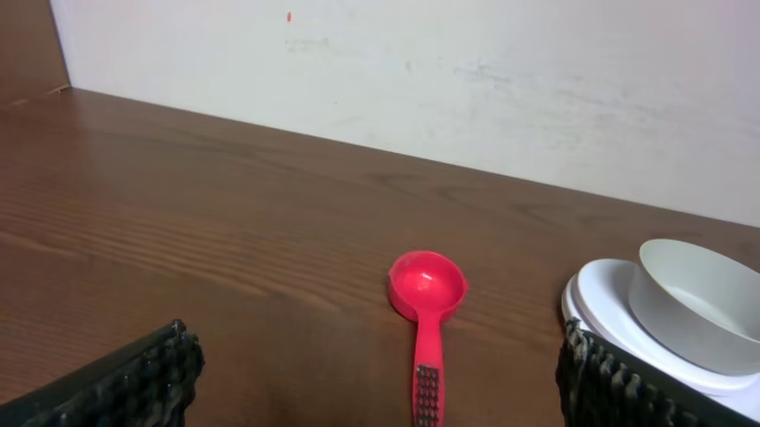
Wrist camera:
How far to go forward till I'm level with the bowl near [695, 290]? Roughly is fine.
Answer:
21 centimeters
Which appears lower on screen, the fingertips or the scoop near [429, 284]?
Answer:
the fingertips
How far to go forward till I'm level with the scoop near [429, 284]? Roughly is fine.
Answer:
21 centimeters
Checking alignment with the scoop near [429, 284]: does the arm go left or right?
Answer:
right
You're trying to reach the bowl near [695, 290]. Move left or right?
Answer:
right
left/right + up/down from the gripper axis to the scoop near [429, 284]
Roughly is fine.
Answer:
4 centimeters right; 13 centimeters down
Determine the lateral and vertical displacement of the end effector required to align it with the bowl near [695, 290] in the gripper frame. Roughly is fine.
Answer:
28 centimeters right; 14 centimeters down
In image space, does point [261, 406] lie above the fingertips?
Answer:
no
